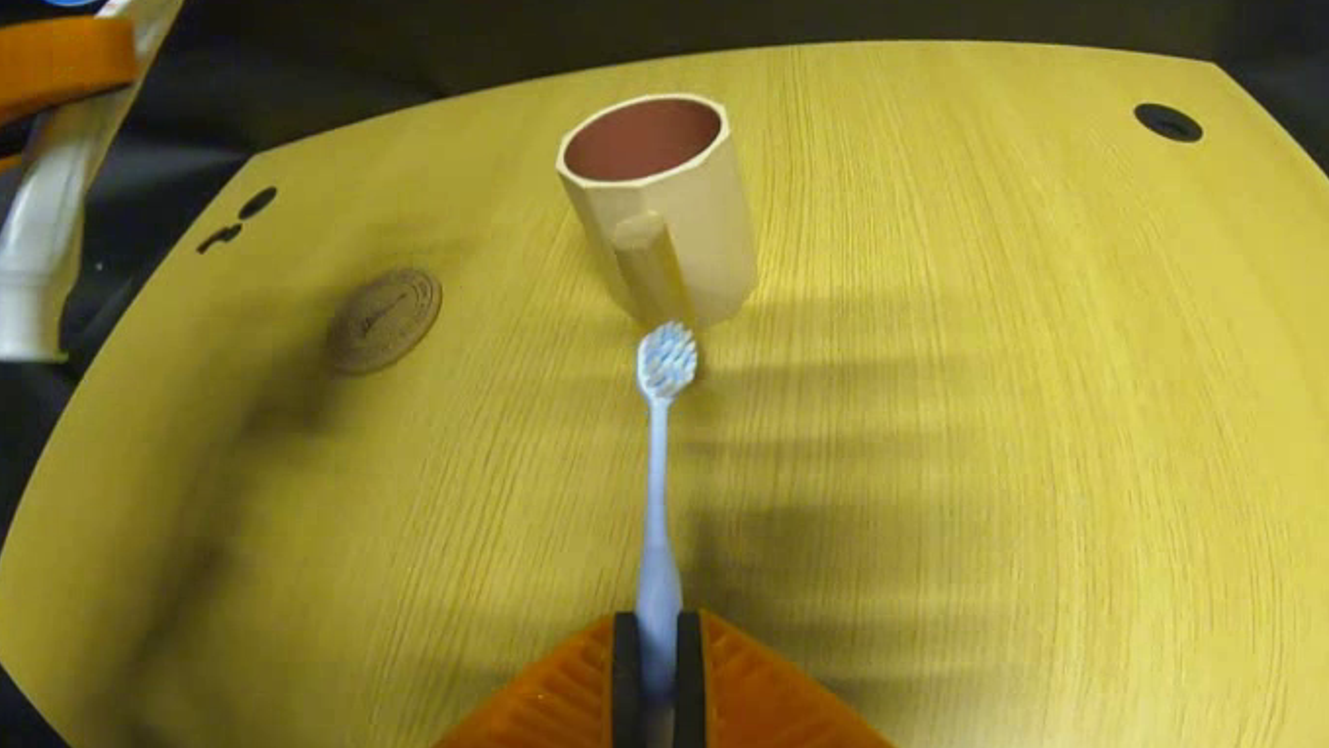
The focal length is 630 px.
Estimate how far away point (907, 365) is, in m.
0.266
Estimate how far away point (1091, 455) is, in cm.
21.2
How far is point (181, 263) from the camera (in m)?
0.560
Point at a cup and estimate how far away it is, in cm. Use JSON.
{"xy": [652, 179], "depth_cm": 24.3}
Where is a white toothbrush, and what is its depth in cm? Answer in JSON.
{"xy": [678, 349], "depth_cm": 17.9}
